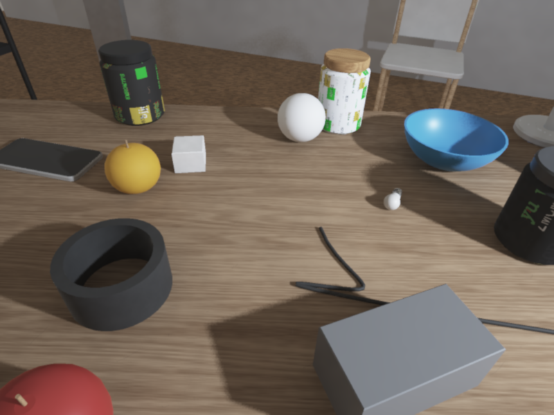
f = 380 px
depth to the bowl @ (453, 139)	58.8 cm.
straight-line distance the jar @ (343, 89) to the bowl @ (453, 139)	18.9 cm.
range to pixel (82, 299)	30.6 cm.
measured distance pixel (541, 199) to pixel (503, 267)	8.1 cm.
farther of pixel (541, 199) and the jar @ (343, 89)	The jar @ (343, 89).
sensor-to-pixel (103, 325) distance	32.9 cm.
